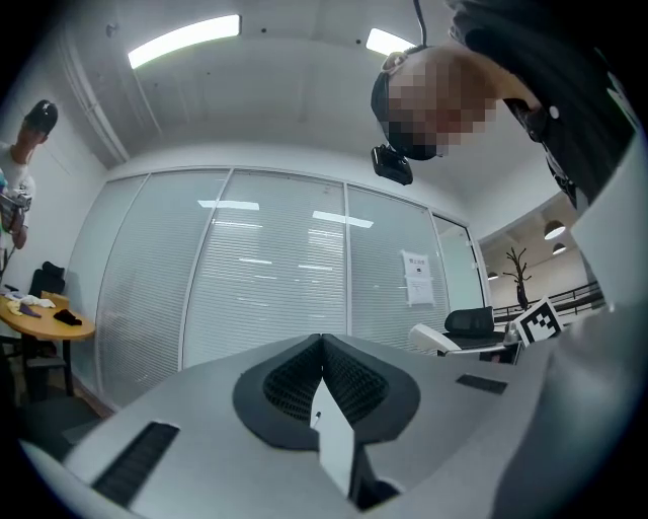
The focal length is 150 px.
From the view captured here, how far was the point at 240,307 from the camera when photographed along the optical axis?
33.87 inches

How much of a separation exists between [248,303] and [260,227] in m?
0.539

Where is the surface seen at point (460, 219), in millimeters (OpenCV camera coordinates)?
(1961, -569, 1672)

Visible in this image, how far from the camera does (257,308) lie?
0.880 metres

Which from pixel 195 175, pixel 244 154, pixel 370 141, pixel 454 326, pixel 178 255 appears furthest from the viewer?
pixel 370 141

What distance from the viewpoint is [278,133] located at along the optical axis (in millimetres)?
1474

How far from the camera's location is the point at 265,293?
0.921 m

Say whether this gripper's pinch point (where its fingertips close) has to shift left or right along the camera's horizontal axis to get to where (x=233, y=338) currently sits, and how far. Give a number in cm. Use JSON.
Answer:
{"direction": "left", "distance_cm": 53.2}

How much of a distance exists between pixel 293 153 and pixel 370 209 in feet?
3.208

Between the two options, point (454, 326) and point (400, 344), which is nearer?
point (454, 326)

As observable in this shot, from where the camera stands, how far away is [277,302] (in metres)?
0.917

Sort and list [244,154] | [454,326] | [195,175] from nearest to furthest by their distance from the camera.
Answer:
1. [454,326]
2. [195,175]
3. [244,154]

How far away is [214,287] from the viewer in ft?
2.830

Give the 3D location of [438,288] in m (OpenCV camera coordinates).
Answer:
(1.103, 0.265, 1.206)

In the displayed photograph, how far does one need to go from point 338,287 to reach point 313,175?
3.331ft

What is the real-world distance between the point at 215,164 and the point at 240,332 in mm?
1506

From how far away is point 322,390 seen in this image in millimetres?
665

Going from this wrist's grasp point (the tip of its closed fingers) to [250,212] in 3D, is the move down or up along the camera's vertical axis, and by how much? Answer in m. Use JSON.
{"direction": "up", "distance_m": 0.418}

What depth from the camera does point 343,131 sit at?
67.27 inches

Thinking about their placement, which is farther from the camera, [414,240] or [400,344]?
[414,240]

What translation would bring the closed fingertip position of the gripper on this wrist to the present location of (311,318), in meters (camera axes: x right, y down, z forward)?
(-0.065, 0.317, 0.813)

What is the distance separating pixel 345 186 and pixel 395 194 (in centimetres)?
56.4

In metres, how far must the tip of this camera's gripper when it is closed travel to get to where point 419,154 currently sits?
0.289

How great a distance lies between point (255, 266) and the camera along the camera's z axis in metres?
0.965

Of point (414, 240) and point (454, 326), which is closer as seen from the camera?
point (454, 326)

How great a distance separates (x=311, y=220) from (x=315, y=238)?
0.160 m

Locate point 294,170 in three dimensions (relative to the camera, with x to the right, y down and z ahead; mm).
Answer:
(-241, -821, 1283)
